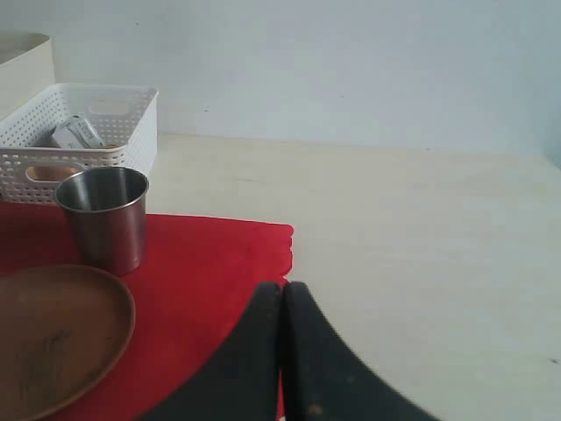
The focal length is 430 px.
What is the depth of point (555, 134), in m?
0.67
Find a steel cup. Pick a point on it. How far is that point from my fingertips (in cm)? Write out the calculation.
Where the fingertips would meet: at (284, 314), depth: about 12.0 cm
Steel cup: at (106, 215), depth: about 35.2 cm
Forward = object depth - fingertip depth = 35.2 - 12.0 = 23.2 cm
Right of the fingertips: about -14.1 cm
Down from the fingertips: about -1.5 cm
Distance = sqrt(forward^2 + right^2 + down^2) = sqrt(23.2^2 + (-14.1)^2 + (-1.5)^2) = 27.2 cm
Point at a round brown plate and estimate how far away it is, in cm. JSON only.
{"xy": [53, 337], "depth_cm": 33.0}
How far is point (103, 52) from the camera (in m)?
0.64
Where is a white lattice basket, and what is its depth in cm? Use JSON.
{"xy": [138, 140], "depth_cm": 50.2}
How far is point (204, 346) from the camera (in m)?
0.33
